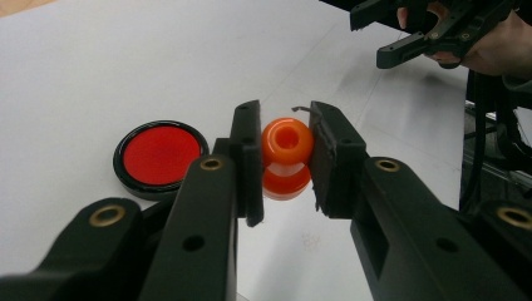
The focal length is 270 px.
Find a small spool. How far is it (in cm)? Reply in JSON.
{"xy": [286, 134], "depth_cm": 10.5}
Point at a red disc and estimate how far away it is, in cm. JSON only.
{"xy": [161, 152], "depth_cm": 20.6}
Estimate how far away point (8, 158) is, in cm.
19.5
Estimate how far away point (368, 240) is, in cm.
7.6
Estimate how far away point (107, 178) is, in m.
0.198
